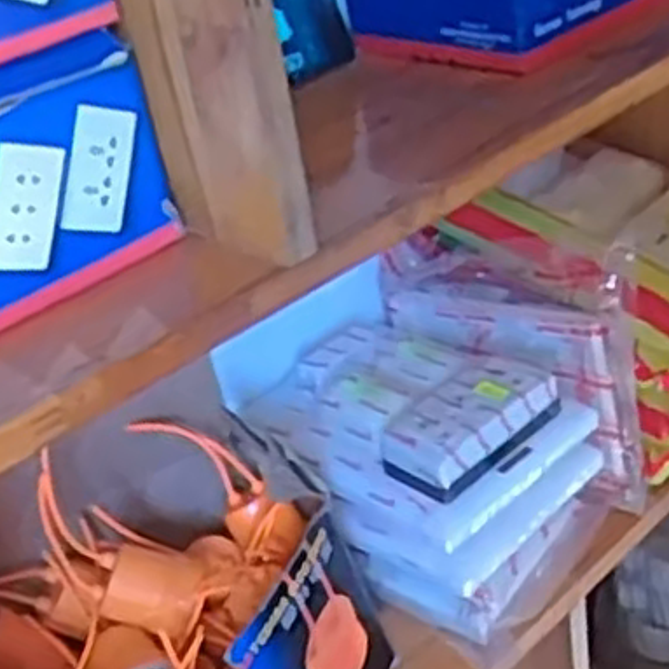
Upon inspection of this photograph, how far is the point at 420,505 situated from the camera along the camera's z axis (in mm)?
593

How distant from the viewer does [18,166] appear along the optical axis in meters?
0.402

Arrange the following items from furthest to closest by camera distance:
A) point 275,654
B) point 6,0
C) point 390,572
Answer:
point 390,572
point 275,654
point 6,0

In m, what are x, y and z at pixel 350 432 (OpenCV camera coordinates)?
(0.010, 0.057, 0.637)

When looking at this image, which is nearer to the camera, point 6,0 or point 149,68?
point 6,0

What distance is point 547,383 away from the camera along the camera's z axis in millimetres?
635

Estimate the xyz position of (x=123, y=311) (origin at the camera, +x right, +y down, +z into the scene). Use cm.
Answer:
(-8.7, -1.0, 45.9)

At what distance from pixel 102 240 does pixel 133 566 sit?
20.9 cm

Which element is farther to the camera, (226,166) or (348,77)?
(348,77)

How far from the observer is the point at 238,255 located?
0.453m

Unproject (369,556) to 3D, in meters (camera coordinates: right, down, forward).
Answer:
(0.022, 0.134, 0.660)

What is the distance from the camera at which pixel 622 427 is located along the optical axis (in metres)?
0.683

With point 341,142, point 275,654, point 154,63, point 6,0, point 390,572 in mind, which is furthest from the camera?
point 390,572

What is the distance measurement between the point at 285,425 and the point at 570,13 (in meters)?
0.296

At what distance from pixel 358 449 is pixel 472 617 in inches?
4.68

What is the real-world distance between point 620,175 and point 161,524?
0.389 m

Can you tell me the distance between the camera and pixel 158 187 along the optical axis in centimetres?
45.5

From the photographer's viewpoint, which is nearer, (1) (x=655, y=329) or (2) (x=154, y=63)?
(2) (x=154, y=63)

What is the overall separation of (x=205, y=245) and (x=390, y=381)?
214 millimetres

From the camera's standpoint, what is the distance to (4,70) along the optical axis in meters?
0.393

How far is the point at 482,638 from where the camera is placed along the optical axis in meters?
0.631

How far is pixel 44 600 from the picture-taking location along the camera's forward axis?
0.609 metres

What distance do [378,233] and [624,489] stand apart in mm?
326
